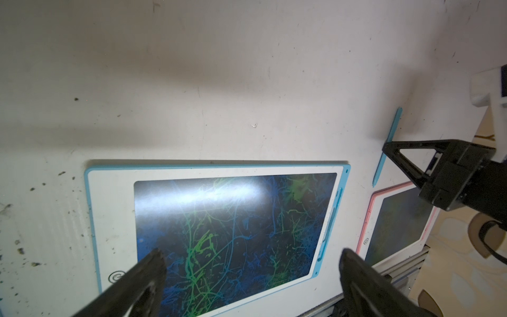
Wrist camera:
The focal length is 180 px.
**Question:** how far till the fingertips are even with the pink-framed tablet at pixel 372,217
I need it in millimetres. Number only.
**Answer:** 182

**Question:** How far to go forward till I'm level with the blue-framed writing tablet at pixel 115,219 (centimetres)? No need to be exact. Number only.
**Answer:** 5

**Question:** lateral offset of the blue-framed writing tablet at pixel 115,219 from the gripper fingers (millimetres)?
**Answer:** 112 left

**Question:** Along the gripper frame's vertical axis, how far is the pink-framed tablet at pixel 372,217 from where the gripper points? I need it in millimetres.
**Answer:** 150 down

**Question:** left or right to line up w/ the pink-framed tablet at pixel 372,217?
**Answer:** right

